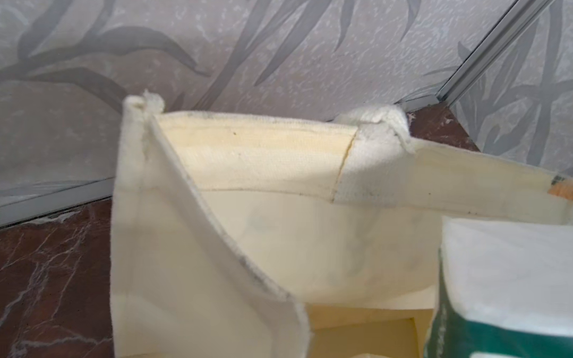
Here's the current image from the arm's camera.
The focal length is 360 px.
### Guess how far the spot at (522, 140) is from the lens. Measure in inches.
Relative to the camera, the spot at (522, 140) sits at a depth of 26.3in.

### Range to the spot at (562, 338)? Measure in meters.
The spot at (562, 338) appears at a camera distance of 0.079m.

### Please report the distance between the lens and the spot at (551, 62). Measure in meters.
The depth of the spot at (551, 62) is 0.600m.

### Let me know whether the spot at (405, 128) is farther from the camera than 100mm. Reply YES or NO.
YES

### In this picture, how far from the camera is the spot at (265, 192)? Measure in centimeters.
The estimated depth of the spot at (265, 192) from the camera is 14.7cm.

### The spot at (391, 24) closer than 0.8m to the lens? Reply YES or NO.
YES

